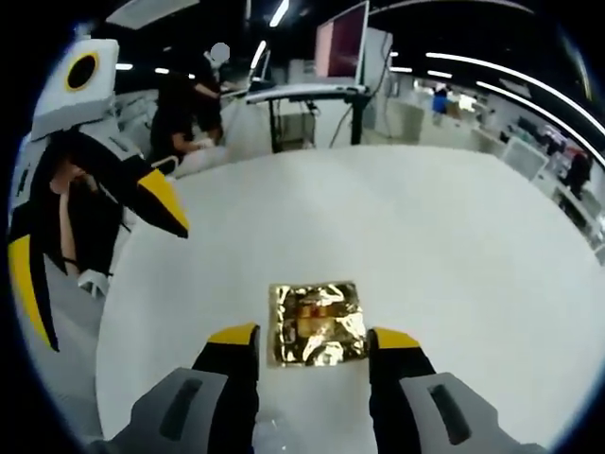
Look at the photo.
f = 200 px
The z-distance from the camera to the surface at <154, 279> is 15 cm.
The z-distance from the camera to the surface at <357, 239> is 19 cm.
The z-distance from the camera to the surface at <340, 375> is 10 cm.
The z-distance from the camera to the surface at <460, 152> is 47 cm.
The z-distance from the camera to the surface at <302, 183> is 27 cm.
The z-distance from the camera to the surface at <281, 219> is 21 cm.
